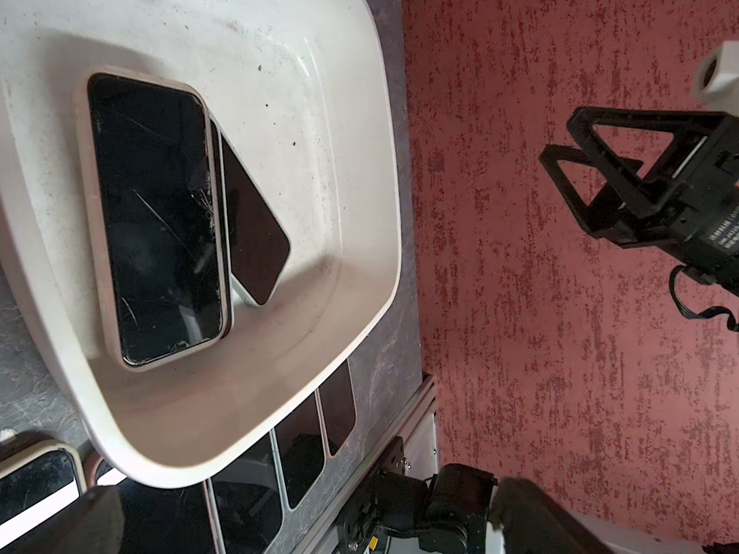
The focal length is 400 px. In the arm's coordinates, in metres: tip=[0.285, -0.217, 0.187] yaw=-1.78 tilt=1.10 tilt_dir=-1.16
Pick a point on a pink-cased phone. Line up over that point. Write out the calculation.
Pink-cased phone: pixel (156, 218)
Where the gripper would land: (84, 432)
Error right in the image ≈ 0.063 m
Error up in the image ≈ 0.091 m
Image right, in the arm's axes = (cos(yaw), sin(yaw)) = (cos(-1.78), sin(-1.78)) = (-0.208, -0.978)
Image up, in the arm's axes = (-sin(yaw), cos(yaw)) = (0.978, -0.208)
Move = error right * image right + error up * image up = 0.063 * (-0.208, -0.978) + 0.091 * (0.978, -0.208) = (0.076, -0.081) m
Target = tip + move = (0.285, -0.217) + (0.076, -0.081) = (0.361, -0.298) m
Distance to move = sqrt(0.076^2 + (-0.081)^2) = 0.111 m
Already lined up (within 0.02 m)? 0.111 >= 0.02, so no
